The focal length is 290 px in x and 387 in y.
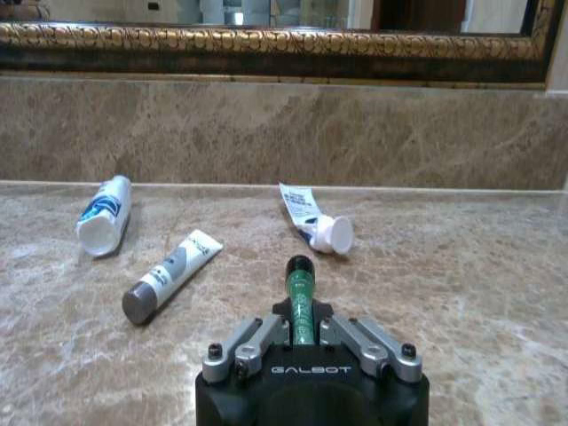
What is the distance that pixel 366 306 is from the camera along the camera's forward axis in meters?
0.240

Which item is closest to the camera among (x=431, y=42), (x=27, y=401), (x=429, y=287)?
(x=27, y=401)

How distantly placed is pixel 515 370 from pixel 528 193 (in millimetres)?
401

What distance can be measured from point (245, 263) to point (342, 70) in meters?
0.277

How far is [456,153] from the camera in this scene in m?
0.471

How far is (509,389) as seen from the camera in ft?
0.585

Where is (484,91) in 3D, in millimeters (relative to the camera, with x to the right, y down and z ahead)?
(309, -148, 446)

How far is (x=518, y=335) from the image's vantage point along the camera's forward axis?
216 millimetres

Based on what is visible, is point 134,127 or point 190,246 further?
point 134,127

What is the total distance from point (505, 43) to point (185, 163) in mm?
499

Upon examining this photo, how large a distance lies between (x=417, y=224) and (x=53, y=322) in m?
0.383

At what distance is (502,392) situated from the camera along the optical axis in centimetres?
17.7

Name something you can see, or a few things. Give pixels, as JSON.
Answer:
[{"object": "green tube", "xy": [299, 287]}]

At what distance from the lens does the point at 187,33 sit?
41.1cm

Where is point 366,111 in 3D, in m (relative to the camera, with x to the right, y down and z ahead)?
(0.128, -0.126, 0.452)

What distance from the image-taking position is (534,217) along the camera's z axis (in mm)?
399

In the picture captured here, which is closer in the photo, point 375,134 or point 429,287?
point 429,287

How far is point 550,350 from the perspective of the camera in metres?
0.205
